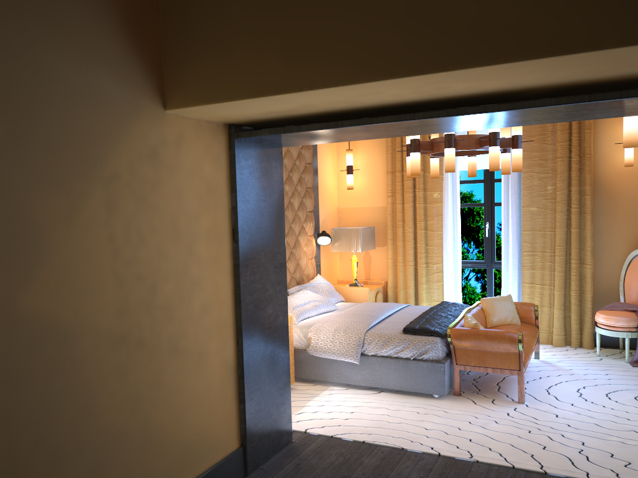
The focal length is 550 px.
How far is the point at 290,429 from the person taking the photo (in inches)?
157

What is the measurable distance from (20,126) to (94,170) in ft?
1.23

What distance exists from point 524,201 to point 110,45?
5.21 metres

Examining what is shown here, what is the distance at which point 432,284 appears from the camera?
7054 mm

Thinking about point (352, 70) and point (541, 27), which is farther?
point (352, 70)

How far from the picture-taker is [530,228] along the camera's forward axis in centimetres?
648

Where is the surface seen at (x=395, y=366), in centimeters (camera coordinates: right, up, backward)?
(68, -102, -488)

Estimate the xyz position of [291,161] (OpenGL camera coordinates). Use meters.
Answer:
(-0.31, 1.02, -6.32)

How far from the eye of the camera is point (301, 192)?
6558 mm

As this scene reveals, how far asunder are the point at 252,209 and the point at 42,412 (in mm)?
1730

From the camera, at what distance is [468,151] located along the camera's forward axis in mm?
5297

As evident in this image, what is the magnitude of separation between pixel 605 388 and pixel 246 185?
372 cm

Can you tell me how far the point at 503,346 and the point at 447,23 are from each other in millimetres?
3109

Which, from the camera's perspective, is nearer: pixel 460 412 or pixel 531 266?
pixel 460 412

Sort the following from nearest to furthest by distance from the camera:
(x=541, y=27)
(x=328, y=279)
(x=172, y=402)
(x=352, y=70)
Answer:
(x=541, y=27)
(x=352, y=70)
(x=172, y=402)
(x=328, y=279)

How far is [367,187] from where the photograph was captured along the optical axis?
7.50 metres

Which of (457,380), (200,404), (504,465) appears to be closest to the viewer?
(200,404)

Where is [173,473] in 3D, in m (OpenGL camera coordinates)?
(-0.77, -1.18, -2.92)

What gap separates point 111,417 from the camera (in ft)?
8.33

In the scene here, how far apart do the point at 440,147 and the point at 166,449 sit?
132 inches

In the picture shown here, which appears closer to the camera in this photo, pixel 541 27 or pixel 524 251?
pixel 541 27

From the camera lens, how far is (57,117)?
2.27m

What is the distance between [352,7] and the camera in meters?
2.36
